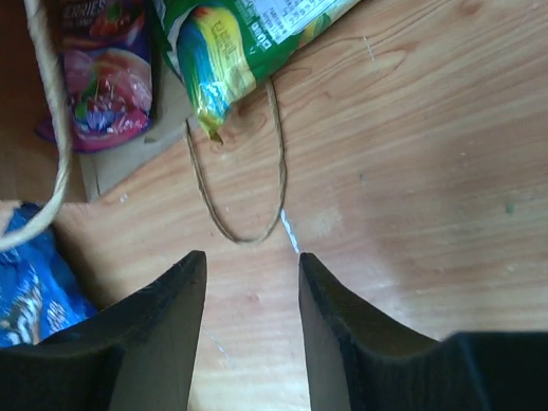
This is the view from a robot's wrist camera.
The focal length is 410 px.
| the green packet at (233,17) approach depth from fingertips | 13 cm. |
